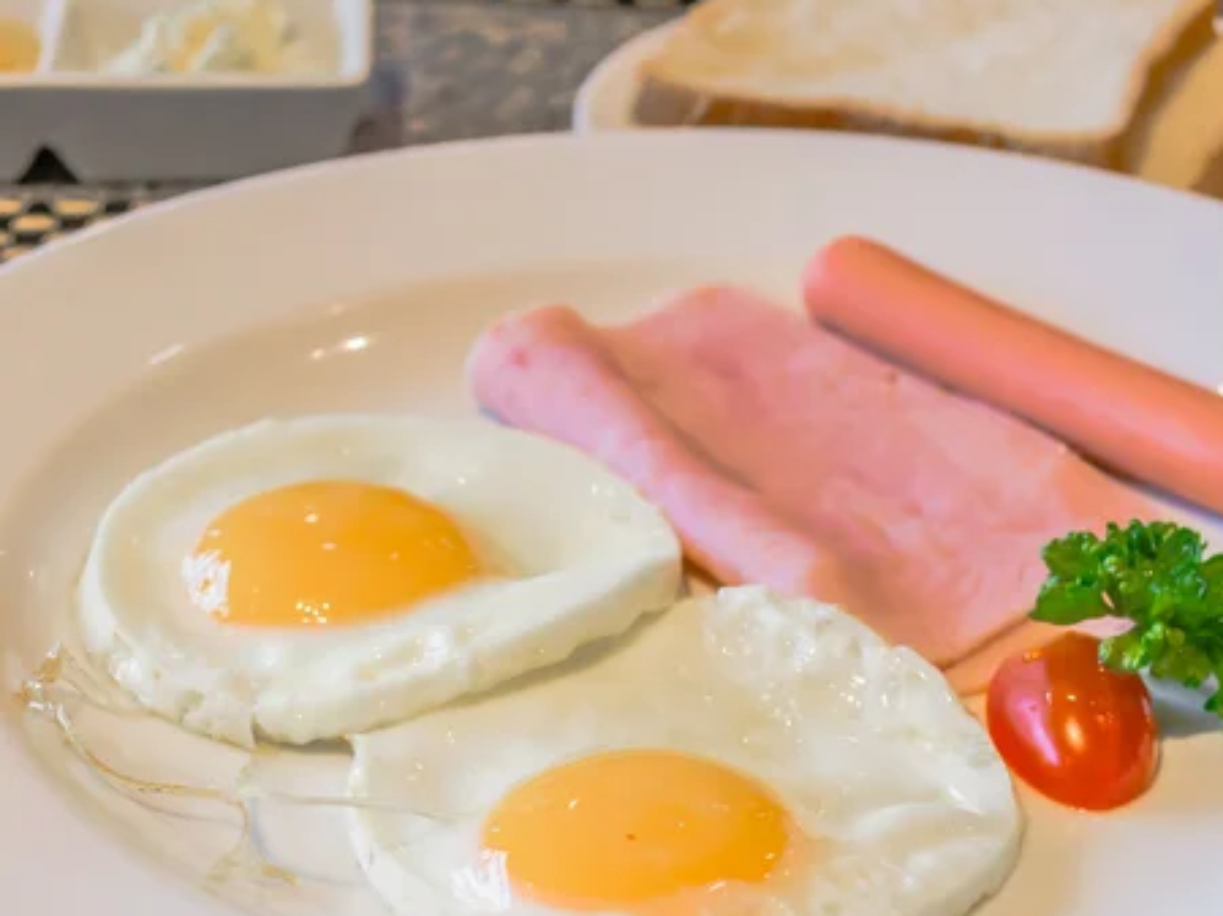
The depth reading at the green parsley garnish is 35.8 centimetres.
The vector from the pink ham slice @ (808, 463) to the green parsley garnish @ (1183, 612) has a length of 7.8 centimetres.
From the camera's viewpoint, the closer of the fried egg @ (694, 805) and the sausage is the fried egg.
